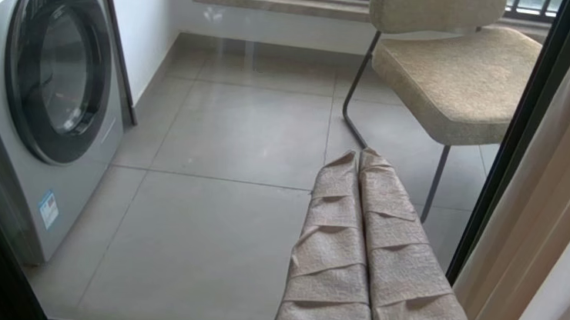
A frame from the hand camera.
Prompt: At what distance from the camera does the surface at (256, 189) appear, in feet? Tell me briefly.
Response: That's 5.5 ft.

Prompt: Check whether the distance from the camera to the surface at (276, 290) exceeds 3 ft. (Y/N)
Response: Y

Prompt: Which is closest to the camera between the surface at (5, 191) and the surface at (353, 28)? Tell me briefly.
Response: the surface at (5, 191)

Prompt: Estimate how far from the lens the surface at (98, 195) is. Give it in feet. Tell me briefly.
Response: 5.4 ft or so.

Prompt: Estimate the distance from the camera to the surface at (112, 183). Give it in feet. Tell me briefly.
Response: It's roughly 5.5 ft from the lens.

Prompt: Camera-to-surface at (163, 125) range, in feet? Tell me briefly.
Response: I'd estimate 6.2 ft.

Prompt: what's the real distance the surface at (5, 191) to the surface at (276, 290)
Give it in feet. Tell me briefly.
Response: Just about 2.3 ft.

